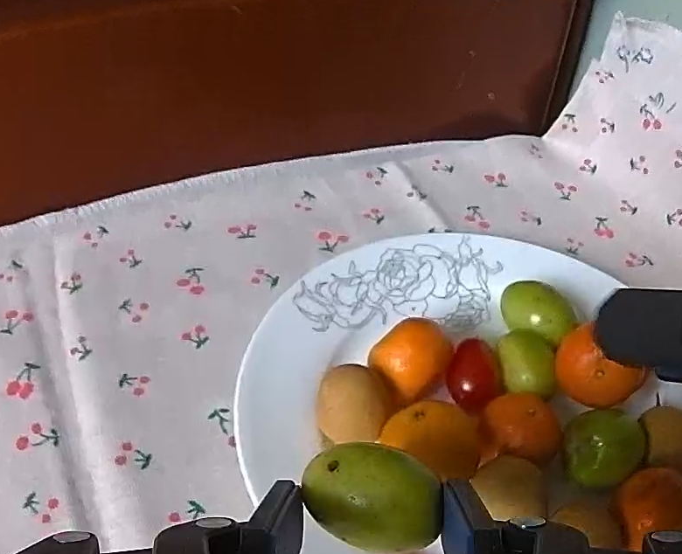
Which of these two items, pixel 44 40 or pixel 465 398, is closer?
pixel 465 398

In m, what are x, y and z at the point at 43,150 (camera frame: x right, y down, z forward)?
(-0.144, -0.063, 0.290)

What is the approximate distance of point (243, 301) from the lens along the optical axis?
0.284 m

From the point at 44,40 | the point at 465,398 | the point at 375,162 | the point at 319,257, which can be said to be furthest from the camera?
the point at 375,162

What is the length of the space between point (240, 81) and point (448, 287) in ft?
0.474

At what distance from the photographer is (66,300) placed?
0.902 feet

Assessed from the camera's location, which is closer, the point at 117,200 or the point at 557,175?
the point at 117,200

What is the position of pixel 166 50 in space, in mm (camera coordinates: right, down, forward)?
(-82, -107, 285)

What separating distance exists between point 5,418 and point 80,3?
0.577 ft

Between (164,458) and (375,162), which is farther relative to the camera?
(375,162)

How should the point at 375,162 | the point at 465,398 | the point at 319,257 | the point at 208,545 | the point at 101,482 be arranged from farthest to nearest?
1. the point at 375,162
2. the point at 319,257
3. the point at 465,398
4. the point at 101,482
5. the point at 208,545

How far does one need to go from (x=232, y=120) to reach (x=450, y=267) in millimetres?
135

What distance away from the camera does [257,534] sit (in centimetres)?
10.4

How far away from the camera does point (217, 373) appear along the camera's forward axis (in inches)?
9.97

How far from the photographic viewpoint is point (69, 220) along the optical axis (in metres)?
0.309

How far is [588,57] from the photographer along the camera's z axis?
1.285 feet

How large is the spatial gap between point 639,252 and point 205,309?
237 millimetres

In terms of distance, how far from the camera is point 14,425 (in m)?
0.226

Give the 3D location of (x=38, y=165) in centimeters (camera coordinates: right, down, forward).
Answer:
(-14.8, -5.7, 29.3)

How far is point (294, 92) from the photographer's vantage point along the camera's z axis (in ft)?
1.088

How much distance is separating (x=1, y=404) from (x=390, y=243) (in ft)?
0.604

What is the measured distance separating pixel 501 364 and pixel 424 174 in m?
0.153

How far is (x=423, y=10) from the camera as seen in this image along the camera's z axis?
12.86 inches
